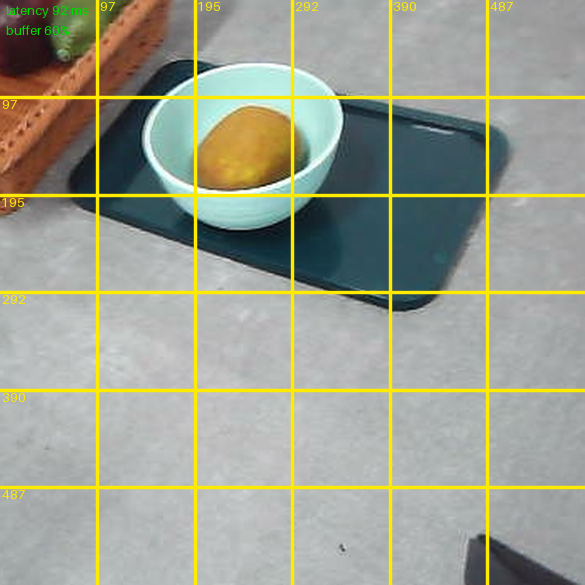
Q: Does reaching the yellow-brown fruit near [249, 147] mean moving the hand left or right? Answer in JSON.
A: {"estimate": "right"}
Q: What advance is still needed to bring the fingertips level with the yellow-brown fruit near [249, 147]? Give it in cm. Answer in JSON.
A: {"estimate_cm": 37.5}
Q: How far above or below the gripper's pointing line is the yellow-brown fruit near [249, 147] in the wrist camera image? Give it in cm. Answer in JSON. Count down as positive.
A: {"down_cm": -3.9}
